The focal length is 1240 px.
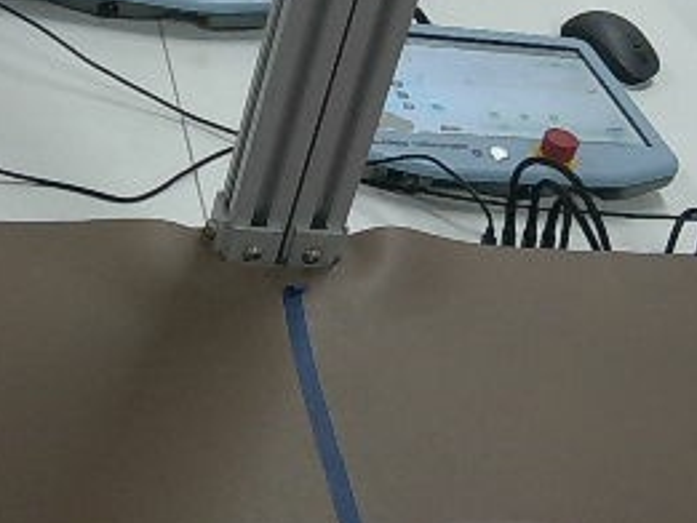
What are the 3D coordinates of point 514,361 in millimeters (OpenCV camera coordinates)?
(86, 52, 649)

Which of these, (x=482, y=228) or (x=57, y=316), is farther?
(x=482, y=228)

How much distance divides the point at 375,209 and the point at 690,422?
1.075ft

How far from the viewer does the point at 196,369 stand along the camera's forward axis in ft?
1.931

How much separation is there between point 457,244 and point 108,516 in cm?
28.2

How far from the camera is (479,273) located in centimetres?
70.1

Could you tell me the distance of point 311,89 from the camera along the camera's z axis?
1.935ft

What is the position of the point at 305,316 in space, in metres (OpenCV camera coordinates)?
(-0.021, 0.027, 0.635)

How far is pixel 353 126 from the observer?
61.3 cm

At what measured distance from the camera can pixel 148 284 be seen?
625 mm

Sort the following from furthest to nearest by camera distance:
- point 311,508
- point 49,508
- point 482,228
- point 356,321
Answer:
point 482,228
point 356,321
point 311,508
point 49,508

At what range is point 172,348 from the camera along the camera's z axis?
595mm

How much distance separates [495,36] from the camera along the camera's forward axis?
1116 millimetres

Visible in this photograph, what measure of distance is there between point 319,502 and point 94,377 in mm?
116

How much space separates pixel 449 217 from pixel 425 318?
275 millimetres

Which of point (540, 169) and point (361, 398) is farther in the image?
point (540, 169)

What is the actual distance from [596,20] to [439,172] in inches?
14.87

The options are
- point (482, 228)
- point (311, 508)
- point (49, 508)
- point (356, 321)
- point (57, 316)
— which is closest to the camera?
point (49, 508)

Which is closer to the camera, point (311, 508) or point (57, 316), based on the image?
point (311, 508)

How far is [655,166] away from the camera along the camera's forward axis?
3.299 ft

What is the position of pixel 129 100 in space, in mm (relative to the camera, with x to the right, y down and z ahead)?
(-167, -123, 946)

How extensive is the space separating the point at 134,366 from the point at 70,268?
7.1 centimetres

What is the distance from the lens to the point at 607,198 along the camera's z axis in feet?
3.266
